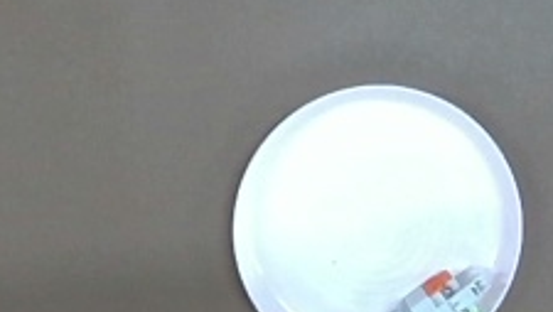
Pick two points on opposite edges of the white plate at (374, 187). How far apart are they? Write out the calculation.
Physical size ~ 18.4 cm
Opposite edges: (234, 229), (522, 229)
Size in the image = 522 - 234 = 288 px
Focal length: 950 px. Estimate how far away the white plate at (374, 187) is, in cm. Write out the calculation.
Distance from the camera = focal length * physical size / size in the image = 950 * 18.4 / 288 = 60.7 cm
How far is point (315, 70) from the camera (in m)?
0.61
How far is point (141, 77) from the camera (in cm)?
61.7
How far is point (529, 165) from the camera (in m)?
0.62
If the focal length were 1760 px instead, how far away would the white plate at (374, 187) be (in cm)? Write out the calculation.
Distance from the camera = focal length * physical size / size in the image = 1760 * 18.4 / 288 = 112.4 cm
